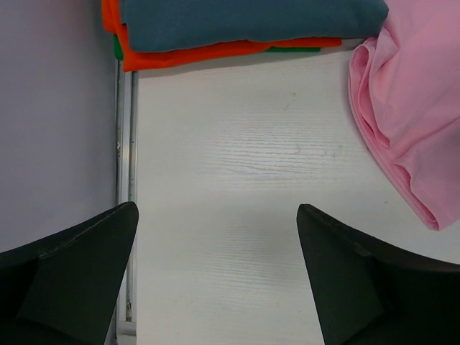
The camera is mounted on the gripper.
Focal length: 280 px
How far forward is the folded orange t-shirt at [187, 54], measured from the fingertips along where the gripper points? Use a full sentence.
Along the gripper's pointing direction, the folded orange t-shirt at [187, 54] lies ahead of the fingertips by 22.1cm.
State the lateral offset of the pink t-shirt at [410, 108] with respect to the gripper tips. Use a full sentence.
To line the gripper up with the pink t-shirt at [410, 108], it needs to move 20.4cm right.
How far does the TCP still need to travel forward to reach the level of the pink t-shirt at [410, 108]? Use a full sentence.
The fingertips would draw level with the pink t-shirt at [410, 108] after a forward move of 17.0cm.
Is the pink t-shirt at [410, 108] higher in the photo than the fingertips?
Yes.
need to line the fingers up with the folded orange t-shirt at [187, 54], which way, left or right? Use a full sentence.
Horizontally, the folded orange t-shirt at [187, 54] is offset from the gripper to the left.
